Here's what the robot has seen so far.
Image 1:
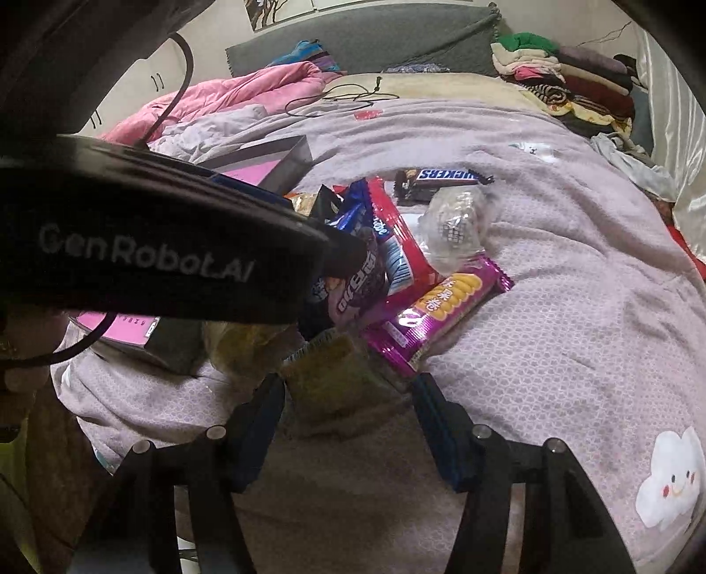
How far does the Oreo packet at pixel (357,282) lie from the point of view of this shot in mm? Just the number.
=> 125
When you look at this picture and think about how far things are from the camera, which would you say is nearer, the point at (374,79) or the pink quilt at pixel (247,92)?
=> pink quilt at pixel (247,92)
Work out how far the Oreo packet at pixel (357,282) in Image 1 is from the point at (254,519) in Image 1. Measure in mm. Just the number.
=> 131
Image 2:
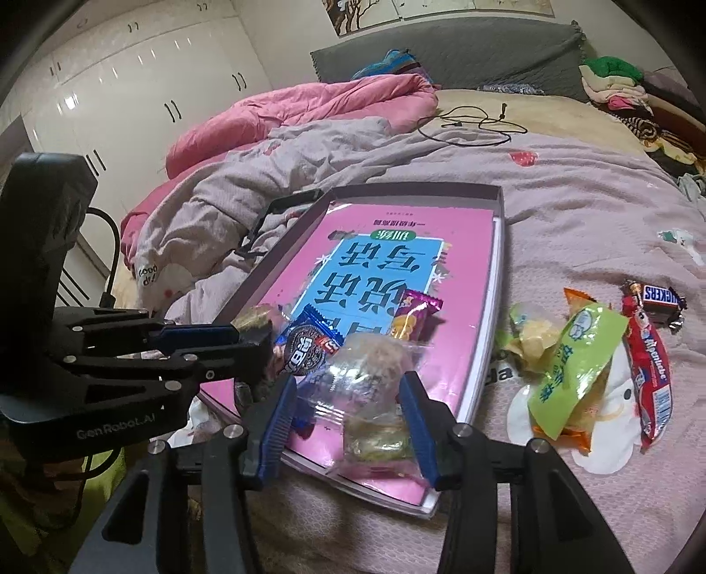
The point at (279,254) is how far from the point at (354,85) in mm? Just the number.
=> 929
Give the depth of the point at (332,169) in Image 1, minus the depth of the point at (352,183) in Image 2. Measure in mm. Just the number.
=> -104
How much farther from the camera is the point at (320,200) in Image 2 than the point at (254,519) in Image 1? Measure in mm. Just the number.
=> 235
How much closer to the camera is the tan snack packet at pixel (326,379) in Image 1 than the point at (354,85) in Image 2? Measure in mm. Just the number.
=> 661
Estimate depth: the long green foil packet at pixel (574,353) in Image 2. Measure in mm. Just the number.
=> 108
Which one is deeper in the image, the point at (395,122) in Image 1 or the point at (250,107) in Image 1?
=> point at (250,107) in Image 1
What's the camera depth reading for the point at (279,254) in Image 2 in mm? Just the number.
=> 293
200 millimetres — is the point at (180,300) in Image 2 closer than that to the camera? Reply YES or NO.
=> NO
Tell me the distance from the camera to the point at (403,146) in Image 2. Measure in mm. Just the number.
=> 454
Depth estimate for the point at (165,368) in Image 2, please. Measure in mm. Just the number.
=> 93
